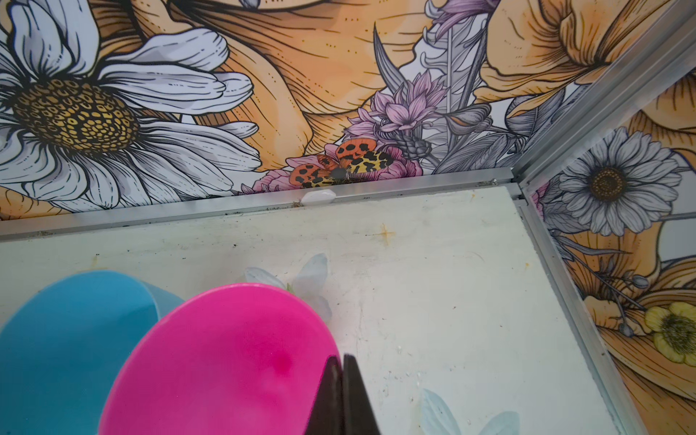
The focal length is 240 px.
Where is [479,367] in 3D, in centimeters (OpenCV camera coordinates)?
(15.7, 14.5, 27.7)

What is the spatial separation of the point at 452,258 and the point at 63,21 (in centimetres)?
41.4

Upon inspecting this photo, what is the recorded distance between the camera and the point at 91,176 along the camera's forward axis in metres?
0.30

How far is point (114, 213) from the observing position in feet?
1.15

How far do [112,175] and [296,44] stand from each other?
0.914ft

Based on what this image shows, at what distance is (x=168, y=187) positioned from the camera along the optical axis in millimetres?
337

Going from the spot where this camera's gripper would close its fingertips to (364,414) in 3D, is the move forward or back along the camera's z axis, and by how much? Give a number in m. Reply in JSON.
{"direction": "back", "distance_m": 0.029}

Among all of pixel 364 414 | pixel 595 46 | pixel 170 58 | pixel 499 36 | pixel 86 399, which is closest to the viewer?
pixel 364 414

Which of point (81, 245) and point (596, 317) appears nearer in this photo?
point (81, 245)

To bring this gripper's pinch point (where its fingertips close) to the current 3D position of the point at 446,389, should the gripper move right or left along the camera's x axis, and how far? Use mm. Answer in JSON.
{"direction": "right", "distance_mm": 117}

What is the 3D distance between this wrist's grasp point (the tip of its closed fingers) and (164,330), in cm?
6.8

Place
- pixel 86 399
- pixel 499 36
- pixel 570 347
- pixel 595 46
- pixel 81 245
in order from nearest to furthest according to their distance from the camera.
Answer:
pixel 86 399 → pixel 499 36 → pixel 595 46 → pixel 570 347 → pixel 81 245

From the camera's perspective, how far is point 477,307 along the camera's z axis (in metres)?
0.30

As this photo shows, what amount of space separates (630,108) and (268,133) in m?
0.41

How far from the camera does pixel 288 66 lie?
0.22 metres

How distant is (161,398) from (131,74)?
9.51 inches

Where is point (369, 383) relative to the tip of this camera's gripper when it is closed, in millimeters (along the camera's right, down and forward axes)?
(32, 106, 172)

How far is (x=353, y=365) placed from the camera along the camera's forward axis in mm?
87

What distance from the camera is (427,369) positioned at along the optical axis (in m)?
0.27

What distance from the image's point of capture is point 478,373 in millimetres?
274

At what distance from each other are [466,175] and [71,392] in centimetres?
47.8

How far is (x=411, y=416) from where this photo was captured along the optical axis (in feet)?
0.84

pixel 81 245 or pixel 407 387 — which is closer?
pixel 407 387

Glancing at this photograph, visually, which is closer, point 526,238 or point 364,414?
point 364,414

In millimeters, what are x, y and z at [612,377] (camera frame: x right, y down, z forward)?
(358, 180, 319)

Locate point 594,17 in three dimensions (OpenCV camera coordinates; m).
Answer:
(0.228, -0.180, 0.220)

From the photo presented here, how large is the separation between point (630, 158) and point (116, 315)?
528 mm
